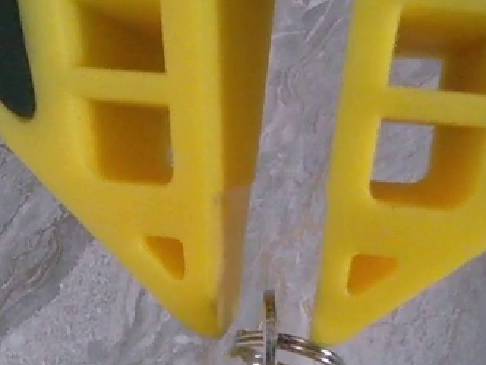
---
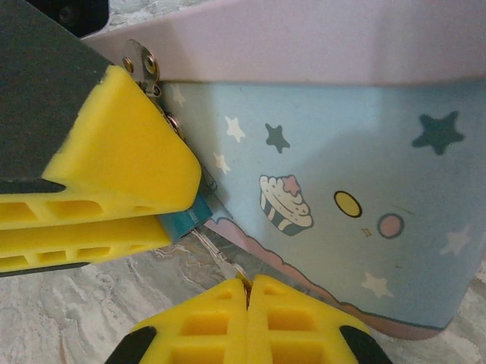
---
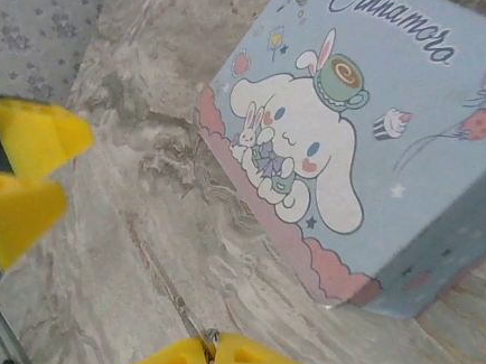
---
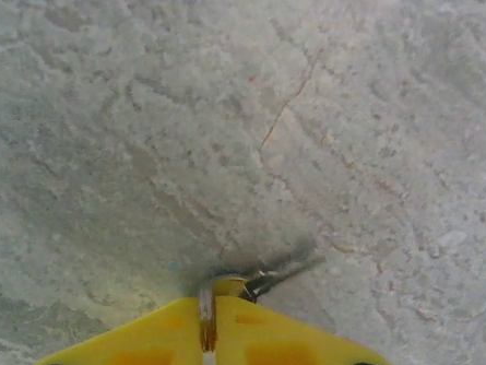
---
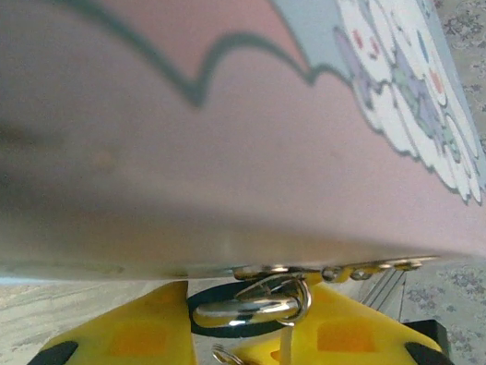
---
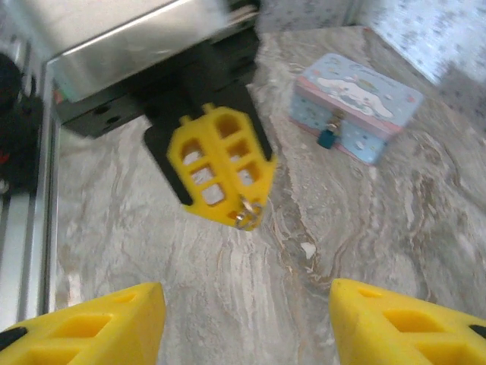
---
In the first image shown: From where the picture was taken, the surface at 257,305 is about 301 millimetres away.
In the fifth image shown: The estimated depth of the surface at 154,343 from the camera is 63 millimetres.
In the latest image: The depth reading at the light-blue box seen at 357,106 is 433 millimetres.
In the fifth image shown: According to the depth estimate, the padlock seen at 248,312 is 68 millimetres from the camera.
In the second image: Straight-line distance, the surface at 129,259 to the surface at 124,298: 25 millimetres.
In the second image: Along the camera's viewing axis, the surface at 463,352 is 115 millimetres out.
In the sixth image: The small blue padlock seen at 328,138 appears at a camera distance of 466 millimetres.
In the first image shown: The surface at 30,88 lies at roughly 64 millimetres from the camera.
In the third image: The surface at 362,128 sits 198 millimetres from the camera.
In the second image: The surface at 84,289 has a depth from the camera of 189 millimetres.
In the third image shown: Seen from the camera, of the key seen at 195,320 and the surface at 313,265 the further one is the key seen at 195,320.
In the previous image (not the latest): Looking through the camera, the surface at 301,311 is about 74 millimetres away.
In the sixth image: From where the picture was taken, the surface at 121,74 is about 83 millimetres away.
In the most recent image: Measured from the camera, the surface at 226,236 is 372 millimetres away.
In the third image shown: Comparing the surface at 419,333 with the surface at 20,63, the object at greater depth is the surface at 20,63.
